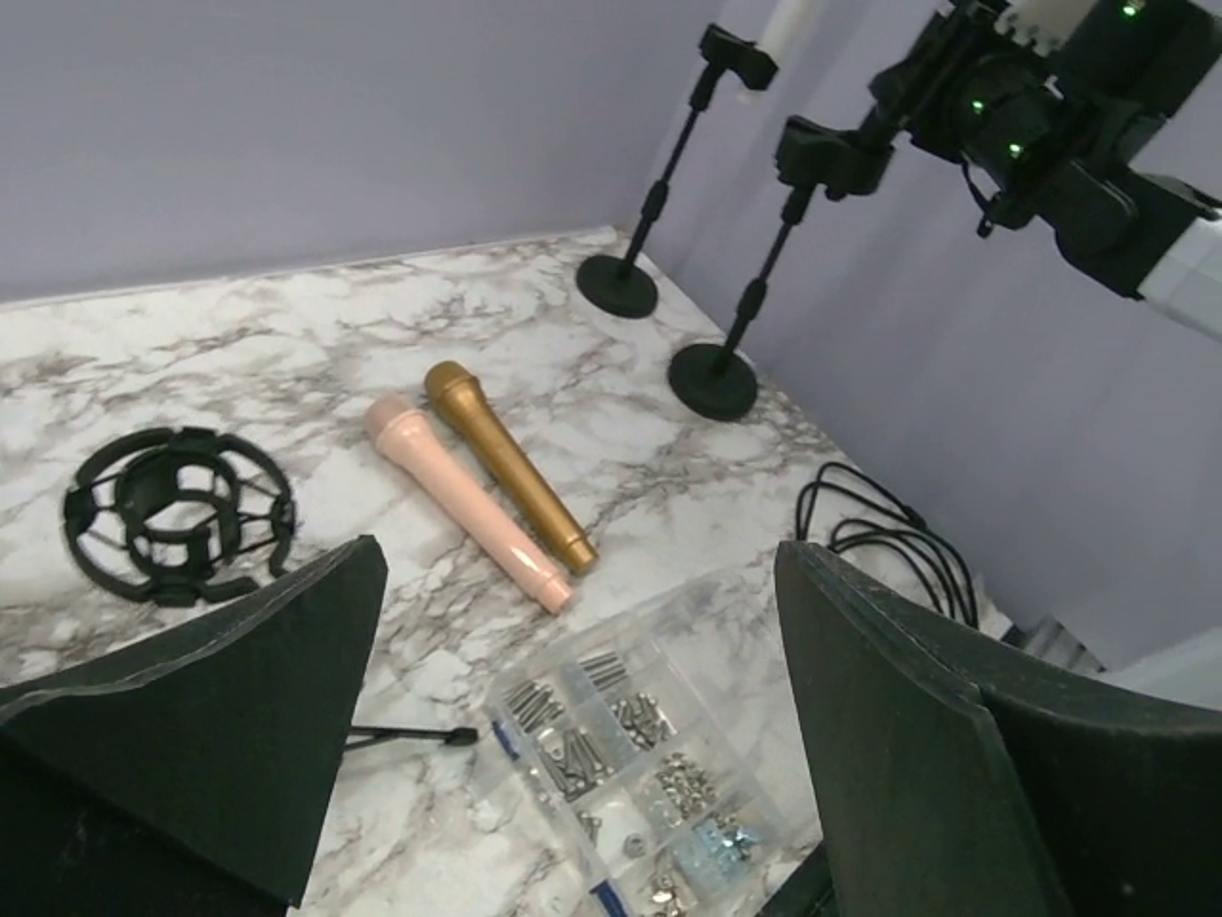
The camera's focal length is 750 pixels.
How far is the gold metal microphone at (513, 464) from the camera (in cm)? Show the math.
Actual span ~ 22.9 cm
Endpoints: (434, 367), (592, 561)
Span in pixels = sqrt((592 - 434)**2 + (561 - 367)**2) = 250 px
Depth = focal length * actual span / span in pixels = 750 * 22.9 / 250 = 68.7 cm
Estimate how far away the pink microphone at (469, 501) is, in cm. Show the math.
Actual span ~ 23.2 cm
Endpoints: (372, 404), (568, 600)
Span in pixels = sqrt((568 - 372)**2 + (600 - 404)**2) = 277 px
Depth = focal length * actual span / span in pixels = 750 * 23.2 / 277 = 62.8 cm
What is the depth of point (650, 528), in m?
0.705
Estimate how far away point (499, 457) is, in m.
0.657
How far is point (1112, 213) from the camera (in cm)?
42.5
